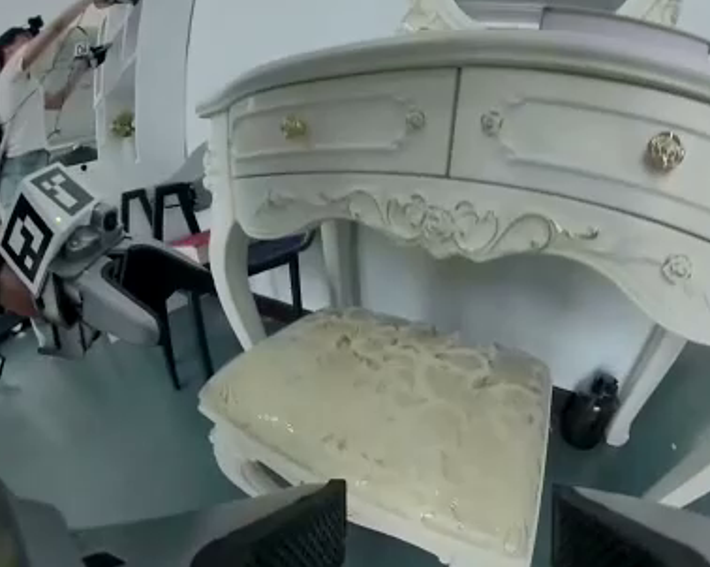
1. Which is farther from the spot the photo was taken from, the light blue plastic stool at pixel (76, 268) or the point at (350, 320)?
not visible
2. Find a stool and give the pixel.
(389, 429)
